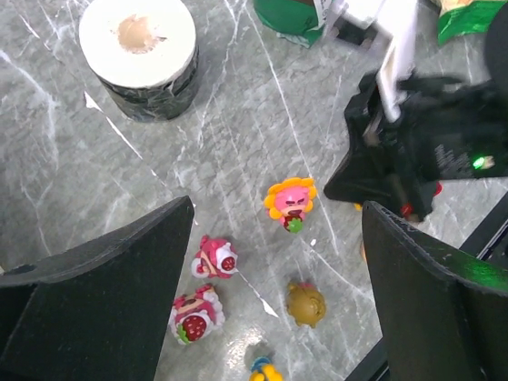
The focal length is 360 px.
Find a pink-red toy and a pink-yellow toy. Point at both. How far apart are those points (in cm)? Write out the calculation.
Pink-red toy: at (214, 260), depth ≈ 33.4 cm
Pink-yellow toy: at (289, 198), depth ≈ 36.3 cm
Offset in the image plane ≈ 8.9 cm
Depth offset = 36.3 - 33.4 = 2.9 cm
Straight-line distance = √(offset in the image plane² + depth offset²) = √(8.9² + 2.9²) = 9.4 cm
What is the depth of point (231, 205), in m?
0.40
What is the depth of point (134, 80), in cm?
30.7
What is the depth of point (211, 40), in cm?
43.8
